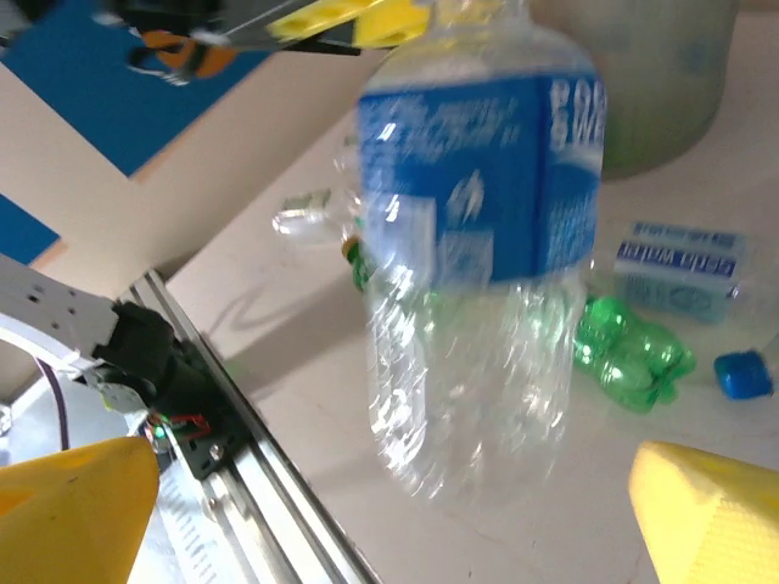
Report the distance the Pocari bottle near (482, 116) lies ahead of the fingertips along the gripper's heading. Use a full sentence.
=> The remaining forward travel before the fingers are even with the Pocari bottle near (482, 116) is 3.5 cm.
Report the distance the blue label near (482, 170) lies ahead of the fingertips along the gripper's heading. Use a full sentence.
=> The remaining forward travel before the fingers are even with the blue label near (482, 170) is 3.3 cm.
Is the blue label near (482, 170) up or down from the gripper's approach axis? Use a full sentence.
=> To aim directly at the blue label near (482, 170), the end effector must shift, in its own frame, up.
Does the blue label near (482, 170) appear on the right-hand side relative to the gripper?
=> yes
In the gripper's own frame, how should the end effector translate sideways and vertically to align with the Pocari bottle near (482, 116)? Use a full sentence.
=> Aligning the claw with the Pocari bottle near (482, 116) in the gripper's frame takes 1.8 cm right and 6.1 cm up.
